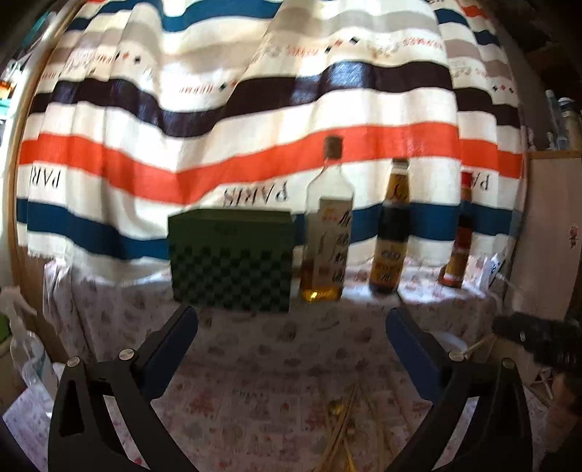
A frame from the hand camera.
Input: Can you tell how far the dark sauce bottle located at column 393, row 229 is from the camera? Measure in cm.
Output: Its depth is about 34.8 cm.
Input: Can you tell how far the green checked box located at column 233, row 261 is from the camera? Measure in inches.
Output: Looks like 11.1 in.
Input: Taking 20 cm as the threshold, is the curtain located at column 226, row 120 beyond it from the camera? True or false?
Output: True.
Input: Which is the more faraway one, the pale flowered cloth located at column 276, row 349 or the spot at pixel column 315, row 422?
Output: Probably the pale flowered cloth located at column 276, row 349.
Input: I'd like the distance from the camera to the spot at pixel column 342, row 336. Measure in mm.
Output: Roughly 338 mm from the viewpoint.
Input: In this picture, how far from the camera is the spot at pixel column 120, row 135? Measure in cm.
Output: That's 25.8 cm.
